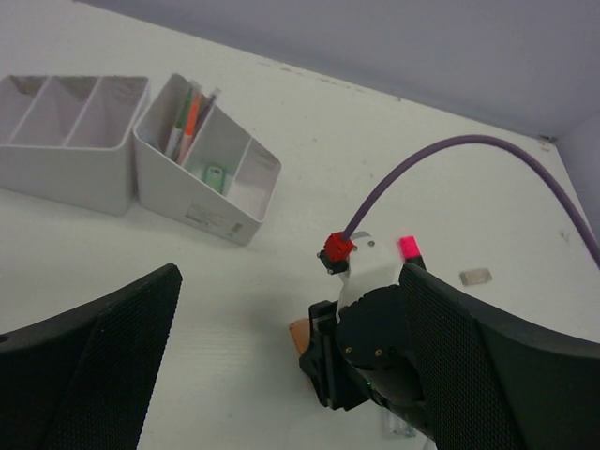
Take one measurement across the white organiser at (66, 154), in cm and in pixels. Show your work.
Real size ~ 13.2 cm
Edges: (74, 77), (74, 204)
Size in the image = 204 - 77 = 127 px
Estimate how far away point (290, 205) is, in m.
0.512
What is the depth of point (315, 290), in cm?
47.0
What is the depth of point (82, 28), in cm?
51.6
